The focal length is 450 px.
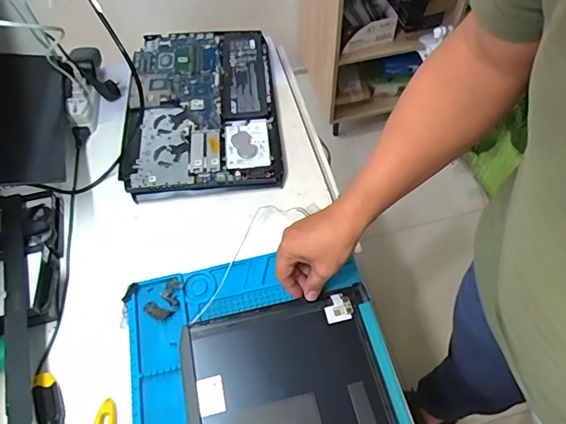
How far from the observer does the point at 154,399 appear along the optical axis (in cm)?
55.7

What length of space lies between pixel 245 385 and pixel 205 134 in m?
0.404

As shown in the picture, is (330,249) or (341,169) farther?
(341,169)

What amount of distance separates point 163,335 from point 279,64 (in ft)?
1.764

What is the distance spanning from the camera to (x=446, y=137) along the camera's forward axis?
467 mm

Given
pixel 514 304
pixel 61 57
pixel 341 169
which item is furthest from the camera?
pixel 341 169

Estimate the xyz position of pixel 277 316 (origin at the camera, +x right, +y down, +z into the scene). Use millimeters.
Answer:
(-7, 139, 603)

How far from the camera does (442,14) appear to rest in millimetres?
1426

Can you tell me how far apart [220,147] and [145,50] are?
32.8cm

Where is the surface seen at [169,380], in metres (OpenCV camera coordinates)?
(-0.143, 0.212, 0.570)

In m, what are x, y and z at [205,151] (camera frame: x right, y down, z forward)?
(-0.125, -0.098, 0.735)

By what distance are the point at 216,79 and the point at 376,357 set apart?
0.561 meters

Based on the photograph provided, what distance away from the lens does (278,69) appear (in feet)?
2.794

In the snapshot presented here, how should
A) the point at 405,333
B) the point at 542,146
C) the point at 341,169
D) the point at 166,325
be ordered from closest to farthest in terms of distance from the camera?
1. the point at 542,146
2. the point at 166,325
3. the point at 405,333
4. the point at 341,169

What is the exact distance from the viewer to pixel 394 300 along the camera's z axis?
143.6cm

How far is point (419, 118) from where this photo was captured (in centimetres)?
46.8

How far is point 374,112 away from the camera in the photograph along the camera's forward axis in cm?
170.1

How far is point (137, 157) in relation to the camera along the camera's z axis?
0.758 meters

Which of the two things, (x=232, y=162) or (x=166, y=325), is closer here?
(x=166, y=325)

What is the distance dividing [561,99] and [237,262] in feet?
1.542

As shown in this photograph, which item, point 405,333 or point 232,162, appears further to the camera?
point 405,333

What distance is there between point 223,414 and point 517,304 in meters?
0.354

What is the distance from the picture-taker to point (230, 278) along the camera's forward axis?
0.634 meters
